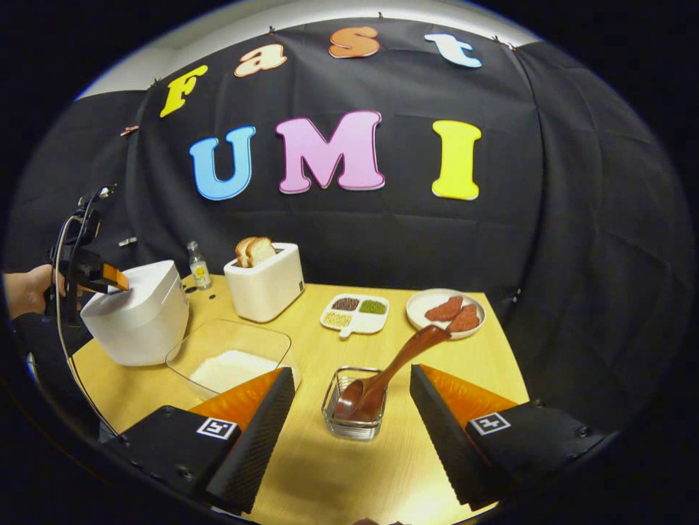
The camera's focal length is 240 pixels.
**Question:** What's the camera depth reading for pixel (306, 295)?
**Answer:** 68.6 centimeters.

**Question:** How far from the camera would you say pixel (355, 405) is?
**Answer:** 24.6 centimeters.

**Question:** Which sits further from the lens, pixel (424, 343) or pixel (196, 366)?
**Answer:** Pixel (196, 366).

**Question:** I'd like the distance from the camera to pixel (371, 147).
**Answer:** 65.6 centimeters.

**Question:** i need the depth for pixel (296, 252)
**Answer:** 64.6 centimeters.

